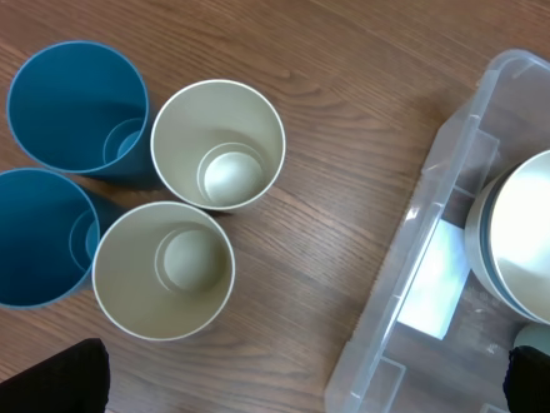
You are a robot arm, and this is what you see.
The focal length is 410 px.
Would at least one of these be false in the camera view: 'the dark blue cup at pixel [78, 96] is left of the gripper', 'the gripper is right of the dark blue cup'?
Answer:
no
Placing a thin print of this photo face up on a lightbox and looking down, which side would the container at pixel [414, 388] appear on: left or right?
Answer:
right
If this picture were projected onto a screen, which side would the dark blue cup be on for the audience in front: left or right?
Answer:
left
